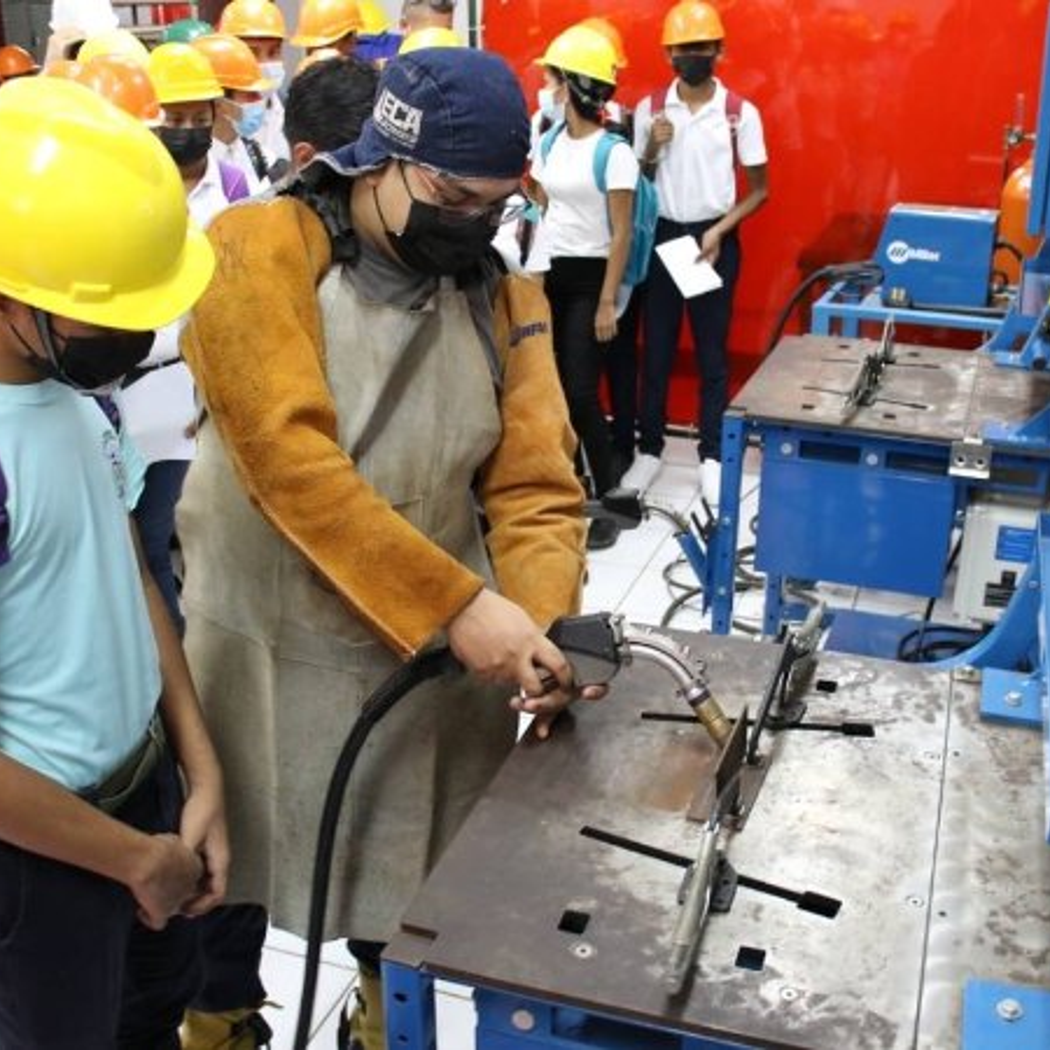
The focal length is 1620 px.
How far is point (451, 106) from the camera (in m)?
1.647
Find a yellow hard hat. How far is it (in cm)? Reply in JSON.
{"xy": [66, 208], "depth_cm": 143.2}
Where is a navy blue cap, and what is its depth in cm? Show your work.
Position in the image: (444, 117)
Endpoints: (325, 157), (523, 103)
Size in the image = √((523 - 325)² + (157 - 103)²) = 205 px
Physical size ≈ 21.0 cm
Depth = focal length × physical size / size in the image = 1620 × 21.0 / 205 = 166.0 cm
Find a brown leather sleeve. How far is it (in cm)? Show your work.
Position in the image: (302, 428)
Endpoints: (218, 218), (409, 652)
Size in the image = √((409 - 218)² + (652 - 218)²) = 474 px
Physical size ≈ 48.8 cm
Depth = focal length × physical size / size in the image = 1620 × 48.8 / 474 = 166.8 cm
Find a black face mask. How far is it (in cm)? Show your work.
Position in the image: (89, 355)
Endpoints: (26, 351), (148, 355)
Size in the image = √((148 - 26)² + (355 - 351)²) = 122 px
Physical size ≈ 11.3 cm
Depth = focal length × physical size / size in the image = 1620 × 11.3 / 122 = 150.0 cm
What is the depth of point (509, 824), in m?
1.614
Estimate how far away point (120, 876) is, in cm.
162.4
